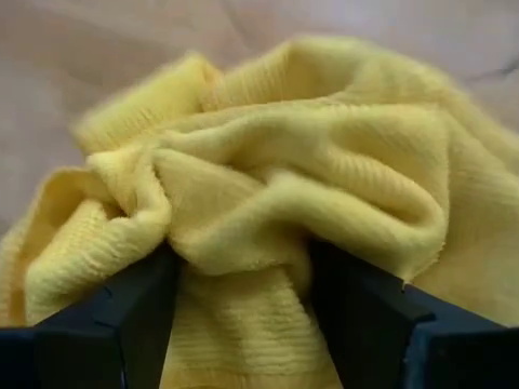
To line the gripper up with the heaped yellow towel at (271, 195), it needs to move 0.4 cm to the right.
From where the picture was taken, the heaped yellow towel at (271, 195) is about 8.6 cm away.
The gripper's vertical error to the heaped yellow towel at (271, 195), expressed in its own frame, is 2.6 cm up.
